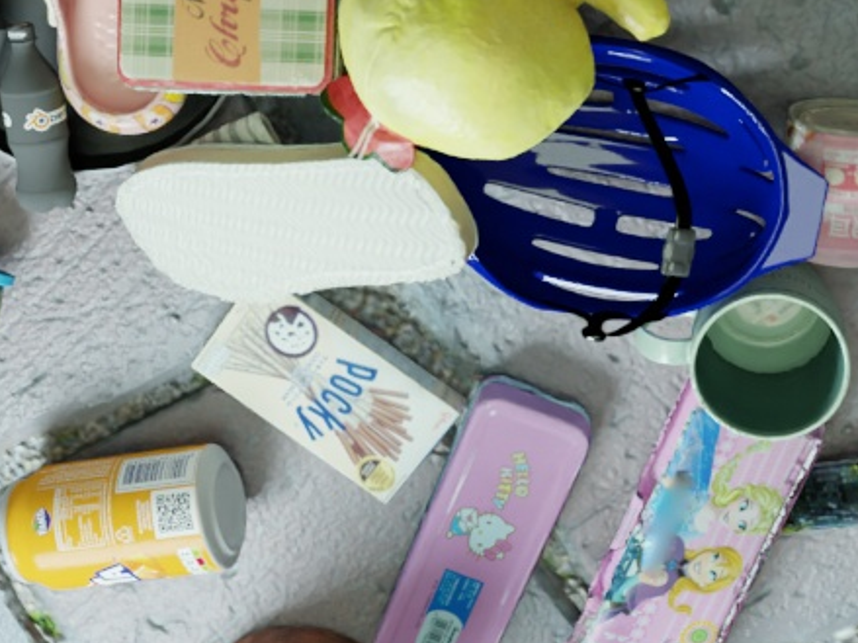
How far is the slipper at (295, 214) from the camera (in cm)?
98.6
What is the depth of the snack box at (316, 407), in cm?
109.5
